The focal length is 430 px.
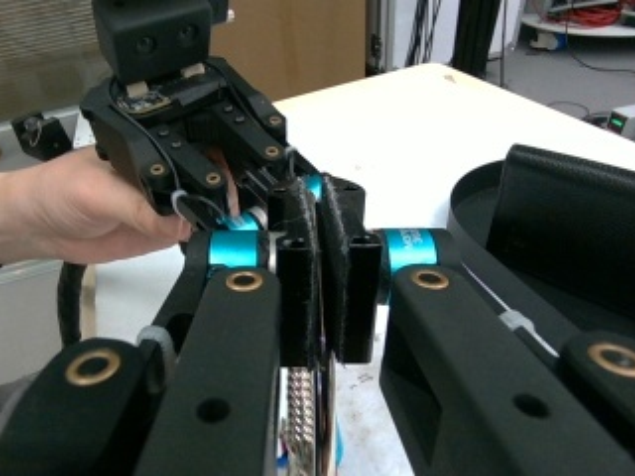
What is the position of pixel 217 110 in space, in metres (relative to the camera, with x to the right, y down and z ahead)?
(-0.044, -0.056, 0.186)

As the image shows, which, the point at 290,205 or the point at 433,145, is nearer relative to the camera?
the point at 290,205

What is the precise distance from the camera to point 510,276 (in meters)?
0.30

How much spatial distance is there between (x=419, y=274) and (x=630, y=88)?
8.325 feet

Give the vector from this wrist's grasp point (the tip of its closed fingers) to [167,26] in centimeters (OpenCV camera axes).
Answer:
(-5.6, -8.8, 4.8)

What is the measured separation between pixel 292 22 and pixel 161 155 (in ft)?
5.81

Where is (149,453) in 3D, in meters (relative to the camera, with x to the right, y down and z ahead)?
(-0.018, 0.023, 0.044)

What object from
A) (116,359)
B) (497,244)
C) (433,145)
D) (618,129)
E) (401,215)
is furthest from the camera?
(618,129)

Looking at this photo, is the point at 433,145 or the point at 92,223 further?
the point at 433,145

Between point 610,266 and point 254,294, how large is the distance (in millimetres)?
287

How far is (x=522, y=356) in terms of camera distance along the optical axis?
6.0 cm

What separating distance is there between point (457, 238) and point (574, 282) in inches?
3.17

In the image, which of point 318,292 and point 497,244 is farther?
point 497,244

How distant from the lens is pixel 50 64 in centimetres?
185.8

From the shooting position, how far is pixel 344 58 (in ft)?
6.29

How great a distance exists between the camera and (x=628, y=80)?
7.061 ft

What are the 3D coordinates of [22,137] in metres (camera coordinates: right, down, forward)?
(-1.282, -0.437, 1.757)

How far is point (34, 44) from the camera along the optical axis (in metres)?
1.79

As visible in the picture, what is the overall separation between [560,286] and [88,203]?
309 millimetres

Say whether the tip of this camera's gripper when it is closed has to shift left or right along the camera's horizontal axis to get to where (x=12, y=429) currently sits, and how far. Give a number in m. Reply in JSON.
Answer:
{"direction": "left", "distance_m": 0.034}

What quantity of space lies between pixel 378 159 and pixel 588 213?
0.24 metres

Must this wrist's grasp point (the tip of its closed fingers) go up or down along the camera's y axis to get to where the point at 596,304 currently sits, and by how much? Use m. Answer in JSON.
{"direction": "down", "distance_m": 0.038}

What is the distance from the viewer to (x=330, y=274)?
0.307 feet

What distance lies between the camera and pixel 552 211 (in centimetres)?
29.0

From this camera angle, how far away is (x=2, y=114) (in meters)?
1.88

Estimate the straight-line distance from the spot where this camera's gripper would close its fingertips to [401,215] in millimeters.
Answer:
297

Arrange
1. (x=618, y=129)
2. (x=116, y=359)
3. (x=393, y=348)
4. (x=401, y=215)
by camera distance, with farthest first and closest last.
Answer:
(x=618, y=129) > (x=401, y=215) > (x=393, y=348) > (x=116, y=359)
